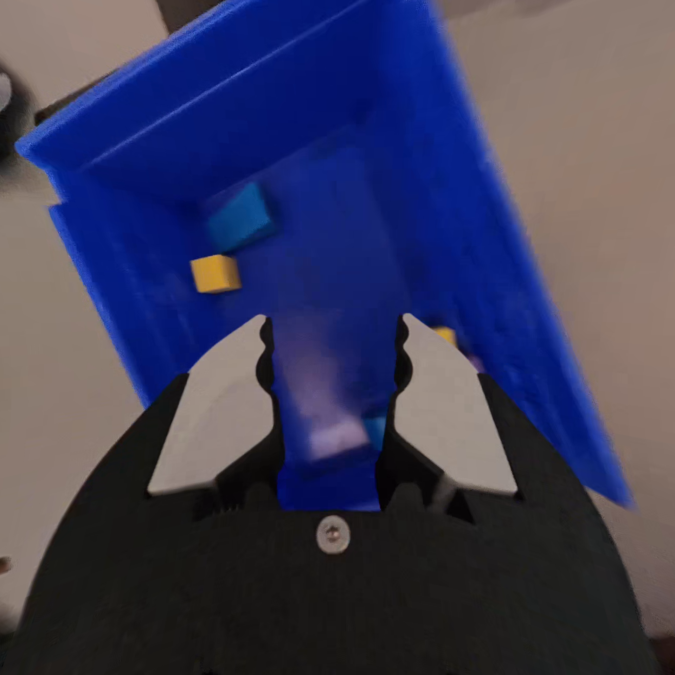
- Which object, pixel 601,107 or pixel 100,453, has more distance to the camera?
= pixel 100,453
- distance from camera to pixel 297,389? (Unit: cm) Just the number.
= 25.1
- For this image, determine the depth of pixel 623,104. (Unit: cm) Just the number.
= 20.0
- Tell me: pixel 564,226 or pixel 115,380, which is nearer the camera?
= pixel 564,226
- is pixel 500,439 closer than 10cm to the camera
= yes
